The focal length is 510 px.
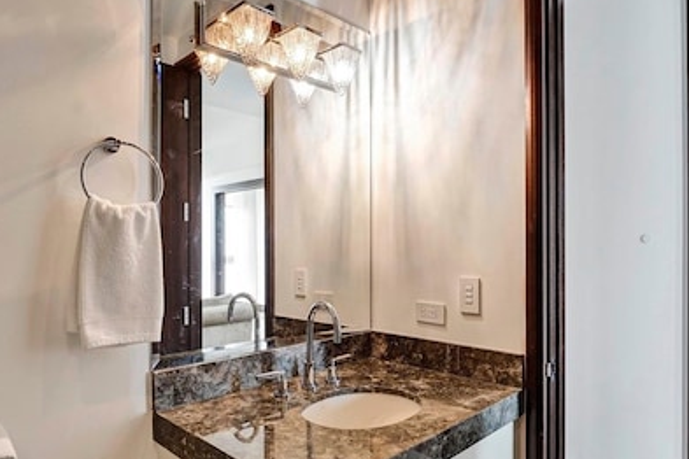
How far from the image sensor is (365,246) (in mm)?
1978

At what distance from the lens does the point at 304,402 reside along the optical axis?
4.76 ft

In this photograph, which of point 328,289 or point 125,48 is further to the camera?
point 328,289

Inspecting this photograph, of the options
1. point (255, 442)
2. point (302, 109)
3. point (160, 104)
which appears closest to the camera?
point (255, 442)

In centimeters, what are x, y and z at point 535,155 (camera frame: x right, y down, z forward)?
(56, -22, 155)

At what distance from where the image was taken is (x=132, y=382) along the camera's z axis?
1259mm

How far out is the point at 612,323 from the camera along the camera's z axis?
2358mm

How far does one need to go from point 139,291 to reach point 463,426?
0.85 metres

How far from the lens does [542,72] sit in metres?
1.55

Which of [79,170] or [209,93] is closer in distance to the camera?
[79,170]

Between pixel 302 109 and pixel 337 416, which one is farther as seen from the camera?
pixel 302 109

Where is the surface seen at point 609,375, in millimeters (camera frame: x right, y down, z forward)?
(1190, 660, 2369)

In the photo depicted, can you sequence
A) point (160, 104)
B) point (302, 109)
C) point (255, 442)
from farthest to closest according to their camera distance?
point (302, 109)
point (160, 104)
point (255, 442)

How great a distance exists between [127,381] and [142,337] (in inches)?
5.4

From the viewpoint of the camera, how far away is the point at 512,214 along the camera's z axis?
5.28 ft

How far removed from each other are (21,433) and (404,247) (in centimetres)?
127

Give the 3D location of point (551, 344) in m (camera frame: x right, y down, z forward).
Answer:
(0.62, 0.34, 1.57)

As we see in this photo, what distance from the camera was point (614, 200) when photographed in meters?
2.35

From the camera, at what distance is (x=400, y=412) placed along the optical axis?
4.88 feet

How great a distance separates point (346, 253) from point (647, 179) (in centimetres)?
137

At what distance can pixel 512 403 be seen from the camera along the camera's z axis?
149 centimetres

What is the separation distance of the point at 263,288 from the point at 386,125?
0.77 metres

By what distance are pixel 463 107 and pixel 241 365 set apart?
3.57 feet
